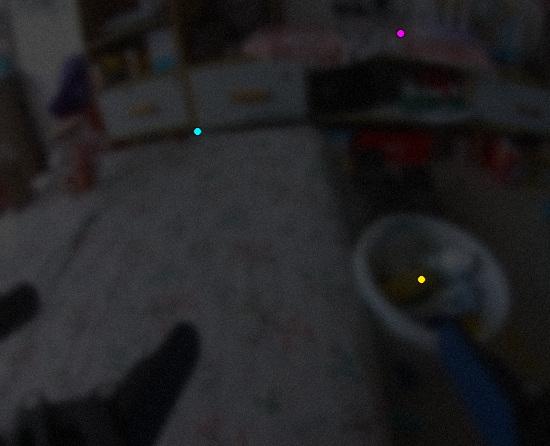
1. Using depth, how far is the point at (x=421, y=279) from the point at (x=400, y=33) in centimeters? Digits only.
89
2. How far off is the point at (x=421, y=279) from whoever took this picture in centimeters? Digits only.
33
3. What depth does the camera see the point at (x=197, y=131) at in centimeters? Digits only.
103
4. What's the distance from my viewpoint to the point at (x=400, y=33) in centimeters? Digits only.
82
